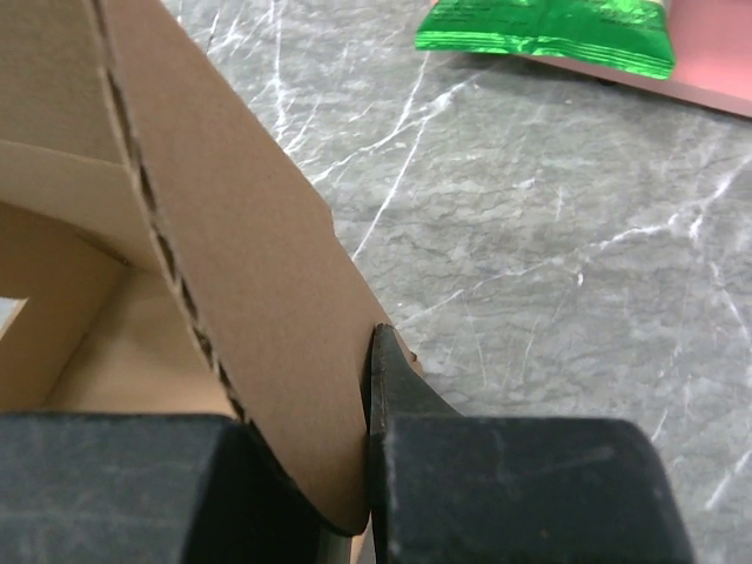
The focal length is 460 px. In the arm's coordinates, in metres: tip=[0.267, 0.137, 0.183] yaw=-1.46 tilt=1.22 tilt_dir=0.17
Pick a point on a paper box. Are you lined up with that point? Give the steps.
Paper box: at (162, 232)
Where the gripper would land if it went straight down: (368, 336)
Offset right in the image ≈ -0.004 m
Offset up in the image ≈ -0.010 m (as if seen from straight overhead; perspective puts the point's pixel above the landing spot)
Image right, in the arm's axes = (cos(yaw), sin(yaw)) = (cos(-1.46), sin(-1.46)) = (0.111, -0.994)
Image up, in the arm's axes = (-sin(yaw), cos(yaw)) = (0.994, 0.111)
Move = offset right * image right + offset up * image up = -0.004 * (0.111, -0.994) + (-0.010) * (0.994, 0.111) = (-0.010, 0.003) m
New position = tip + move = (0.267, 0.137) + (-0.010, 0.003) = (0.257, 0.140) m
Length of the move = sqrt((-0.010)^2 + 0.003^2) = 0.010 m
Lined up (within 0.02 m)? 0.010 < 0.02, so yes
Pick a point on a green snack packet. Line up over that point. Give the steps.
Green snack packet: at (619, 34)
Where the gripper would land if it went straight down: (368, 336)
Offset right in the image ≈ 0.140 m
Offset up in the image ≈ 0.216 m
Image right, in the arm's axes = (cos(yaw), sin(yaw)) = (cos(-1.46), sin(-1.46)) = (0.111, -0.994)
Image up, in the arm's axes = (-sin(yaw), cos(yaw)) = (0.994, 0.111)
Move = offset right * image right + offset up * image up = 0.140 * (0.111, -0.994) + 0.216 * (0.994, 0.111) = (0.230, -0.115) m
New position = tip + move = (0.267, 0.137) + (0.230, -0.115) = (0.497, 0.022) m
Length of the move = sqrt(0.230^2 + (-0.115)^2) = 0.257 m
Lined up before moving (within 0.02 m)? 0.257 >= 0.02, so no
